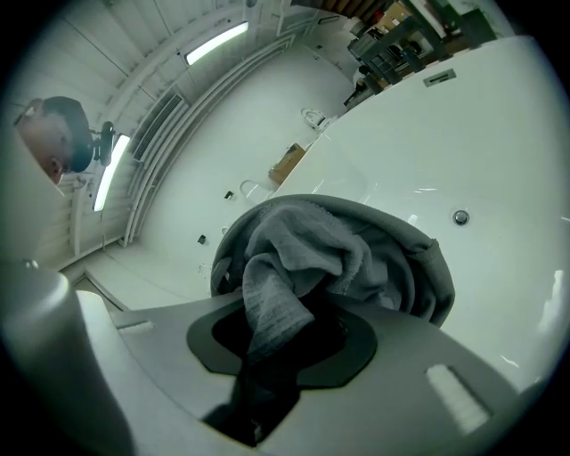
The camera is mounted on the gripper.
What depth does the camera see pixel (311, 123) at?
Answer: 2.41 m
What is the depth value of pixel (370, 173)?
Answer: 0.67 m
In this picture, how far from the camera is pixel (278, 107)?
Answer: 2.28 m
Which is closer to where the photo was taken from, pixel (393, 172) or pixel (278, 181)?
Answer: pixel (393, 172)
How far into the scene is pixel (191, 232), counting from the camera?
Answer: 2.48 m
Let me know the depth of pixel (234, 175).
Answer: 2.44 m
